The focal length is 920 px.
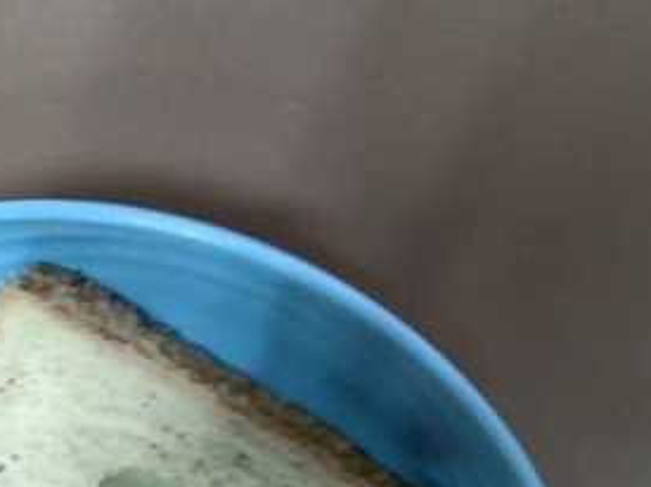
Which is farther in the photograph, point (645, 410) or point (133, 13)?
point (645, 410)

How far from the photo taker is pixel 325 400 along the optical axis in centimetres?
18.6

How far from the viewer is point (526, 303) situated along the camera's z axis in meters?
0.184

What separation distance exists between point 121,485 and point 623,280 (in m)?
0.104

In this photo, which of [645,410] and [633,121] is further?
[645,410]

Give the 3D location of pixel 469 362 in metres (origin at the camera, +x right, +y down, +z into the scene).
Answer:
(0.030, 0.025, 0.190)

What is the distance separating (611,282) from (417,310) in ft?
0.125

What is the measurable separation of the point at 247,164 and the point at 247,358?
0.127ft

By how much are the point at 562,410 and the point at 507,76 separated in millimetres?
72

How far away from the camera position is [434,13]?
164 mm

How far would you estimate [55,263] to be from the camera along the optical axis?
0.179m

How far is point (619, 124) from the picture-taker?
0.554 ft

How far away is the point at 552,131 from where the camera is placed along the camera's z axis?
170 mm

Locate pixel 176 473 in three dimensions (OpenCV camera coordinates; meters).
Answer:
(-0.031, 0.048, 0.187)

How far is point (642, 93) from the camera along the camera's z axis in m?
0.166

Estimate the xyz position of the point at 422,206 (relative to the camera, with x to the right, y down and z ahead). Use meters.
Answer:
(0.019, -0.007, 0.179)

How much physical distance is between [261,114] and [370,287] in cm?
4.1

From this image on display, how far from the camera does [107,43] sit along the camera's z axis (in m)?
0.172

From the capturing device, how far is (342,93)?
17.2 cm

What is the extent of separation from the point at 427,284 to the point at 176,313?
5.0 centimetres
